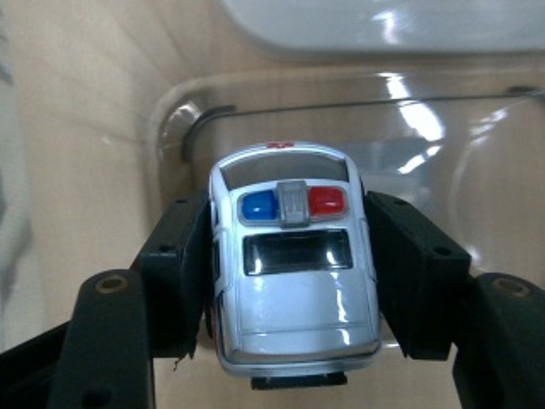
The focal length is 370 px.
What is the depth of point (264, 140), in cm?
16.5
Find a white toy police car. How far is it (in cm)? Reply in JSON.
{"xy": [295, 256], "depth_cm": 8.5}
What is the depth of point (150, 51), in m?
0.161
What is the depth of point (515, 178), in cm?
16.9
